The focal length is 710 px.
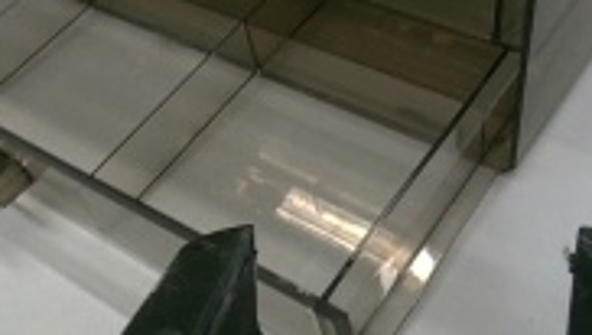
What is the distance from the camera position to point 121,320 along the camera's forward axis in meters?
0.17

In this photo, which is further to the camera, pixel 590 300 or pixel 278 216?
pixel 278 216

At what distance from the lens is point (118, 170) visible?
0.19 meters

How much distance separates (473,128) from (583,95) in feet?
0.17

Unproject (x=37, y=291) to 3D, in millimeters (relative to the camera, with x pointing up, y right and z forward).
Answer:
(-31, -63, 177)

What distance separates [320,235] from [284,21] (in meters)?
0.06

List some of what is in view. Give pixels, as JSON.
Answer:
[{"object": "pulled-out bottom drawer", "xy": [141, 108]}]

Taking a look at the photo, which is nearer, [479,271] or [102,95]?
[479,271]

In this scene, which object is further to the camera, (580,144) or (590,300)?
(580,144)

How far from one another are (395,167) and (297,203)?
2.7 centimetres

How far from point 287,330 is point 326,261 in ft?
0.09

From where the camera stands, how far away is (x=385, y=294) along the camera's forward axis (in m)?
0.15

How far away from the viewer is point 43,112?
0.720 feet

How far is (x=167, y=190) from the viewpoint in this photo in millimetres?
190

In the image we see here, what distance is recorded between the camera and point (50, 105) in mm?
221

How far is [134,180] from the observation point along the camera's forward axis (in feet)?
0.63

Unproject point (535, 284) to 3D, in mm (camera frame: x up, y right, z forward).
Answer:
(-26, 54, 155)

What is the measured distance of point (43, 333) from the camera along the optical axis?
168 mm
